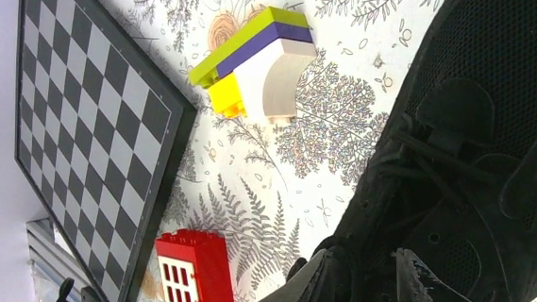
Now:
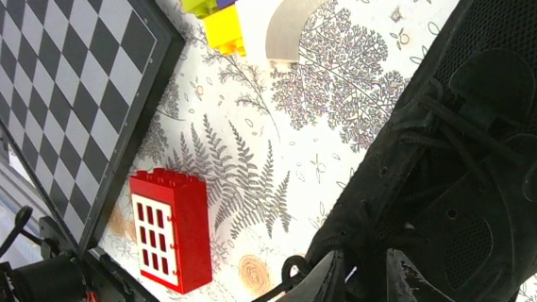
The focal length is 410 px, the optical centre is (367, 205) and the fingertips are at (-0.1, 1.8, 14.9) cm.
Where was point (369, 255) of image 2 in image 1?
[362, 284]
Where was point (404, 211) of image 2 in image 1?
[388, 240]
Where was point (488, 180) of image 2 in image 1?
[463, 202]
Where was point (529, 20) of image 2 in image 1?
[481, 50]
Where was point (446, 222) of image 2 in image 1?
[430, 247]
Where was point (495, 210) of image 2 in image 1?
[477, 231]
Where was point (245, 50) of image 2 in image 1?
[246, 111]
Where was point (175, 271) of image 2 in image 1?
out of view
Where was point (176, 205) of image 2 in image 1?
[198, 262]
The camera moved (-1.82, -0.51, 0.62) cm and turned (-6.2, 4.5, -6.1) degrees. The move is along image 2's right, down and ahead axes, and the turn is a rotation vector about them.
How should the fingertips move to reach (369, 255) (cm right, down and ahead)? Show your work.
Match in image 1: (362, 284)
Lens distortion: small
Without the rotation = (362, 284) rotated by (6.2, -4.5, 6.1) degrees = (324, 236)
Shift in x = 324 - 369 = -45 px
Pixels from centre = 324 - 367 = -43 px
Depth = (focal length * move right - pixels from centre * move ahead) / shift = (410 * (-1.82) - (-43) * 0.62) / (-45) = (-746.2 - (-26.66)) / (-45) = -719.54 / (-45) = 16.0 cm
Right of the camera = (x - centre x) * depth / focal length = (369 - 367) * 16.0 / 410 = 0.1 cm
Down from the camera = (y - centre y) * depth / focal length = (255 - 205) * 16.0 / 410 = 2.0 cm
Offset = (right, down, depth) - fingertips = (0.1, 2.0, 16.0) - (-0.1, 1.8, 14.9) = (0.2, 0.2, 1.1) cm
Would the fingertips close on that exact spot? maybe
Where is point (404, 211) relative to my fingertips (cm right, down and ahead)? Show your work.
Match in image 1: (388, 240)
Lens distortion: small
Without the rotation = (388, 240) rotated by (6.2, -4.5, 6.1) degrees = (354, 196)
Shift in x = 354 - 404 = -50 px
Pixels from centre = 354 - 367 = -13 px
Depth = (focal length * move right - pixels from centre * move ahead) / shift = (410 * (-1.82) - (-13) * 0.62) / (-50) = (-746.2 - (-8.06)) / (-50) = -738.14 / (-50) = 14.8 cm
Right of the camera = (x - centre x) * depth / focal length = (404 - 367) * 14.8 / 410 = 1.3 cm
Down from the camera = (y - centre y) * depth / focal length = (211 - 205) * 14.8 / 410 = 0.2 cm
Offset = (right, down, depth) - fingertips = (1.3, 0.2, 14.8) - (-0.1, 1.8, 14.9) = (1.4, -1.6, -0.1) cm
Would the fingertips close on that exact spot? maybe
